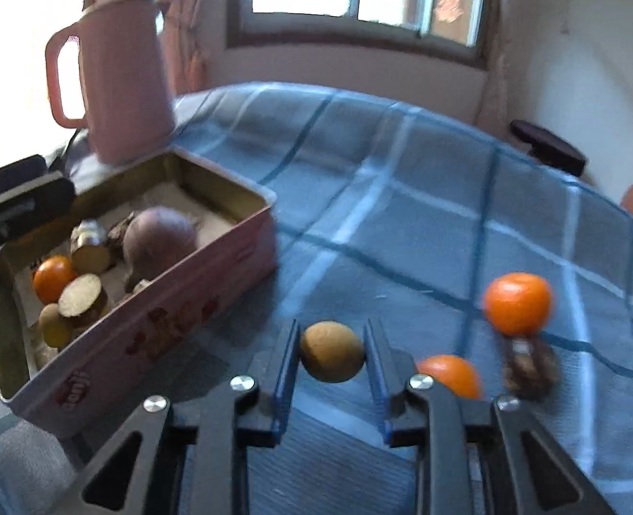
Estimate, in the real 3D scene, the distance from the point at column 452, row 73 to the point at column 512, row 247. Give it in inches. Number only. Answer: 73.6
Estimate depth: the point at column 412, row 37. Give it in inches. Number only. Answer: 49.4
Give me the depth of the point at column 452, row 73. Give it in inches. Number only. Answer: 58.1
